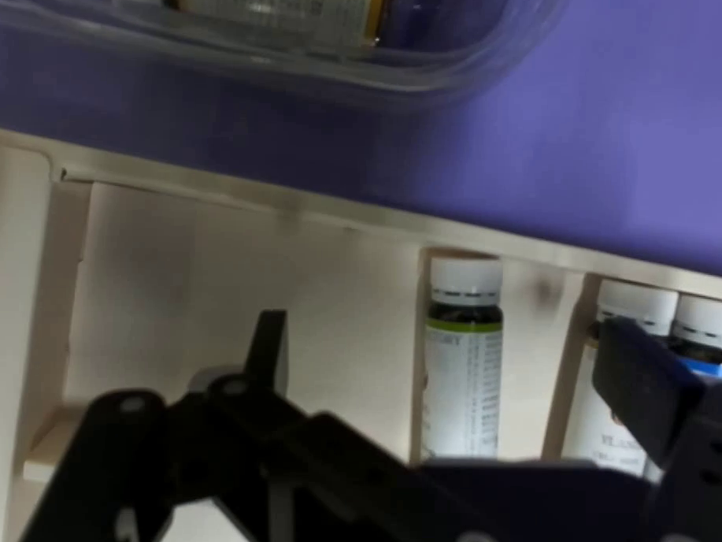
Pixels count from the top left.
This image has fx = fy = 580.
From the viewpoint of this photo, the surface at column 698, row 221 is 0.20 meters away.
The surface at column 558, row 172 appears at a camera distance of 0.19 meters.
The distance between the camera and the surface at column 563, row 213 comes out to 0.19 meters.
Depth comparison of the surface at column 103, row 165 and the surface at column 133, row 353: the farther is the surface at column 133, row 353.
